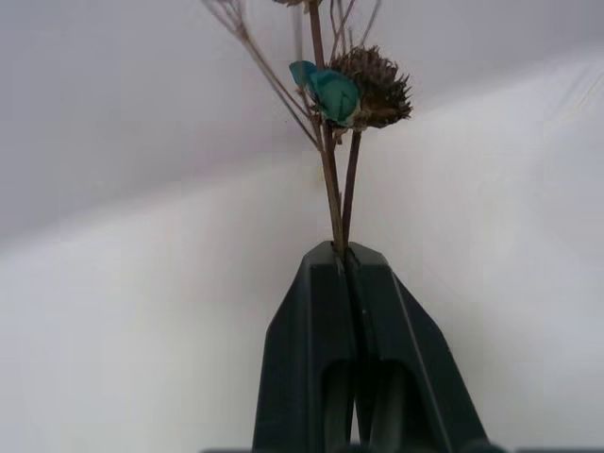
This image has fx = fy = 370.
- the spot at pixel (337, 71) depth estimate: 99 mm
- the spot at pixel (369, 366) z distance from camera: 64 mm
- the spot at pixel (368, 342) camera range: 64 mm
